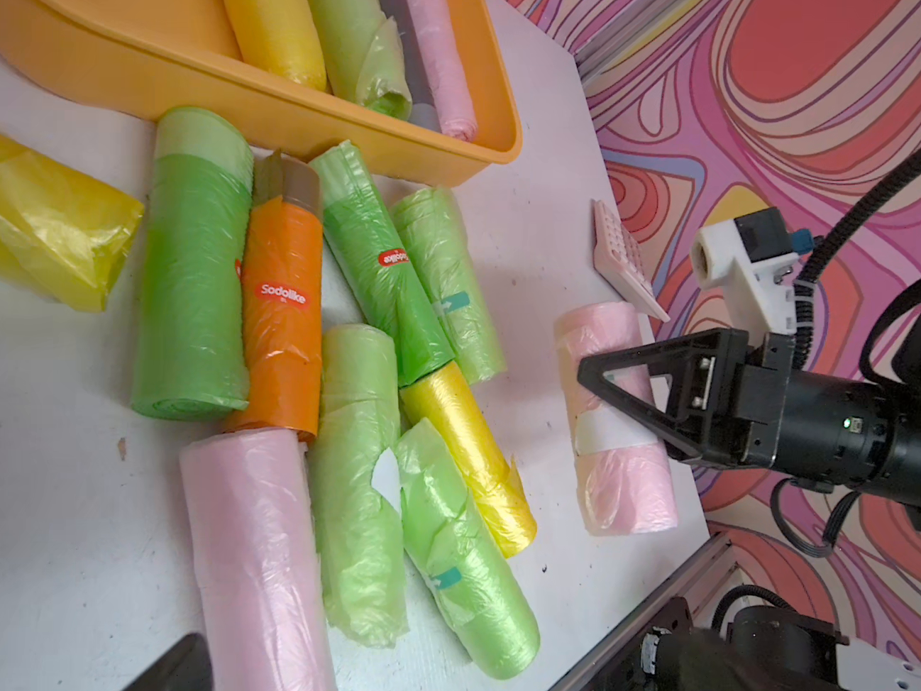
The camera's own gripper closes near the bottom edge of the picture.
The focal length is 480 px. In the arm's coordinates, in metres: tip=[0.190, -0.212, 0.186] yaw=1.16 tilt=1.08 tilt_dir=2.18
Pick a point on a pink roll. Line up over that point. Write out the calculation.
Pink roll: at (257, 569)
Where the gripper would land: (170, 626)
Gap right in the image ≈ 0.016 m
Gap up in the image ≈ 0.021 m
Image right, in the arm's axes = (cos(yaw), sin(yaw)) = (cos(1.16), sin(1.16)) = (0.399, 0.917)
Image up, in the arm's axes = (-sin(yaw), cos(yaw)) = (-0.917, 0.399)
Move = gap right × image right + gap up × image up = 0.016 × (0.399, 0.917) + 0.021 × (-0.917, 0.399) = (-0.013, 0.023) m
Target = tip + move = (0.190, -0.212) + (-0.013, 0.023) = (0.177, -0.189) m
Length of the move = √((-0.013)² + 0.023²) = 0.026 m
Lined up before the move (within 0.02 m)? 0.026 ≥ 0.02, so no
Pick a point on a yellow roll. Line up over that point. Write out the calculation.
Yellow roll: at (436, 401)
Where the gripper would land: (170, 626)
Gap right in the image ≈ 0.124 m
Gap up in the image ≈ 0.121 m
Image right, in the arm's axes = (cos(yaw), sin(yaw)) = (cos(1.16), sin(1.16)) = (0.399, 0.917)
Image up, in the arm's axes = (-sin(yaw), cos(yaw)) = (-0.917, 0.399)
Move = gap right × image right + gap up × image up = 0.124 × (0.399, 0.917) + 0.121 × (-0.917, 0.399) = (-0.061, 0.162) m
Target = tip + move = (0.190, -0.212) + (-0.061, 0.162) = (0.129, -0.050) m
Length of the move = √((-0.061)² + 0.162²) = 0.173 m
Lined up before the move (within 0.02 m)? 0.173 ≥ 0.02, so no
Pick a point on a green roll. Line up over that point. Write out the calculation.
Green roll: at (450, 545)
Where the gripper would land: (170, 626)
Gap right in the image ≈ 0.130 m
Gap up in the image ≈ 0.036 m
Image right, in the arm's axes = (cos(yaw), sin(yaw)) = (cos(1.16), sin(1.16)) = (0.399, 0.917)
Image up, in the arm's axes = (-sin(yaw), cos(yaw)) = (-0.917, 0.399)
Move = gap right × image right + gap up × image up = 0.130 × (0.399, 0.917) + 0.036 × (-0.917, 0.399) = (0.019, 0.134) m
Target = tip + move = (0.190, -0.212) + (0.019, 0.134) = (0.209, -0.078) m
Length of the move = √(0.019² + 0.134²) = 0.135 m
Lined up before the move (within 0.02 m)? 0.135 ≥ 0.02, so no
